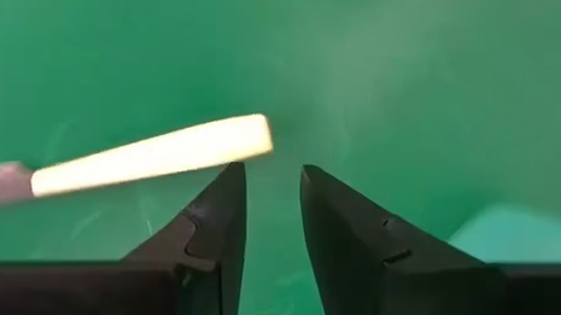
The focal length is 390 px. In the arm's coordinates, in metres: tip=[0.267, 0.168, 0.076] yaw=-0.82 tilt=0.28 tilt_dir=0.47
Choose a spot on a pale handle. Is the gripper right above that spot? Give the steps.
Pale handle: at (212, 144)
Where the gripper would land: (249, 142)
Gap right in the image ≈ -0.017 m
Gap up in the image ≈ -0.001 m
Image right, in the arm's axes = (cos(yaw), sin(yaw)) = (cos(-0.82), sin(-0.82)) = (0.682, -0.731)
Image up, in the arm's axes = (-sin(yaw), cos(yaw)) = (0.731, 0.682)
Move = gap right * image right + gap up * image up = -0.017 * (0.682, -0.731) + (-0.001) * (0.731, 0.682) = (-0.012, 0.012) m
Target = tip + move = (0.267, 0.168) + (-0.012, 0.012) = (0.255, 0.180) m
Length of the move = sqrt((-0.012)^2 + 0.012^2) = 0.017 m
Lined up (within 0.02 m)? 0.017 < 0.02, so yes
